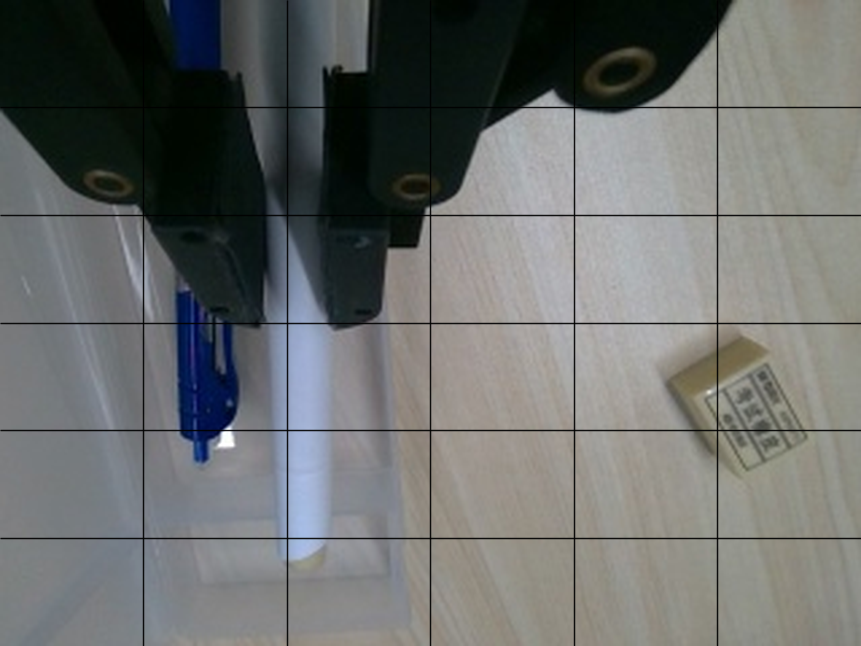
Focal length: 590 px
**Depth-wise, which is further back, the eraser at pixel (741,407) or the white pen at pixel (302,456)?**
the eraser

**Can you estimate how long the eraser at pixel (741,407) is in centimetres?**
3.3 centimeters

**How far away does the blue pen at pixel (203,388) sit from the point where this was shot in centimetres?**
15.6 centimeters

